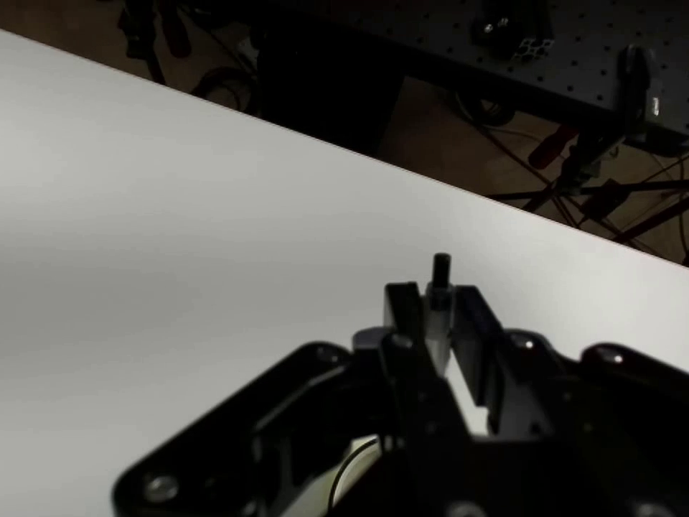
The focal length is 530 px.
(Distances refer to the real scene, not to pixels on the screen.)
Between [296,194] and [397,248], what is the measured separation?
10.6 centimetres

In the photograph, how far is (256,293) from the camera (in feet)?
1.50

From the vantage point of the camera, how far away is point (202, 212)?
47.3 cm

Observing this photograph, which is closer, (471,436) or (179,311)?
(471,436)

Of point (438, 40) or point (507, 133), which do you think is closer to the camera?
point (438, 40)

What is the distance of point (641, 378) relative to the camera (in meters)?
0.11

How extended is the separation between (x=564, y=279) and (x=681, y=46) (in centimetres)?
27.4

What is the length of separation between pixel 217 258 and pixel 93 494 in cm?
20.5

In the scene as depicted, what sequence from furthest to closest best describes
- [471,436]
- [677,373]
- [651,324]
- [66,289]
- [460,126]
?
[460,126] → [651,324] → [66,289] → [677,373] → [471,436]

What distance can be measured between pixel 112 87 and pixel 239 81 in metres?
0.92

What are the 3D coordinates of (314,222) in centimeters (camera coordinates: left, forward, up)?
(2.7, 48.2, 3.3)

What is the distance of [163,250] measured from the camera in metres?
0.46

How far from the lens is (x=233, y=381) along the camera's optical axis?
433mm

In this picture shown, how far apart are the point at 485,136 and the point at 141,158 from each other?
112.4 cm

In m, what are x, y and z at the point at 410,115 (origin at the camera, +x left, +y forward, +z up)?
(-0.178, 1.417, 0.385)

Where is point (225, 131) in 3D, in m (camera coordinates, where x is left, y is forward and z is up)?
(0.112, 0.498, 0.121)

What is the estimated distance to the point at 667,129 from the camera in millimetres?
506

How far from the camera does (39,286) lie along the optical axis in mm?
438

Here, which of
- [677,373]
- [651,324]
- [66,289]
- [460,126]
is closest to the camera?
[677,373]

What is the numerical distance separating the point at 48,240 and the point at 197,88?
1021 millimetres

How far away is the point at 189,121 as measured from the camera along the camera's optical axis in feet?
1.63

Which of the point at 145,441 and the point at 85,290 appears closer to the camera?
the point at 145,441

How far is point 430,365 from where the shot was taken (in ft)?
0.38
